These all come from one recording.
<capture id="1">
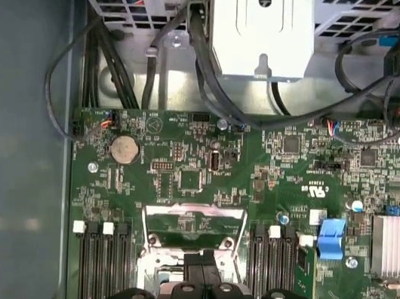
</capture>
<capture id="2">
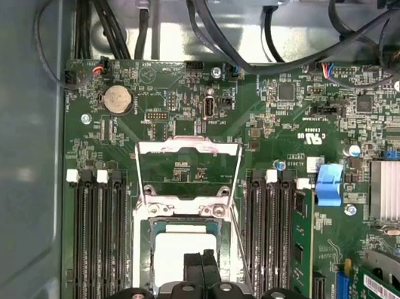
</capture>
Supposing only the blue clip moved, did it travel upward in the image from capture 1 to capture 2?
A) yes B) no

A)

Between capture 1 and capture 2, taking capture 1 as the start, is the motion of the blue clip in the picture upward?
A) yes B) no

A)

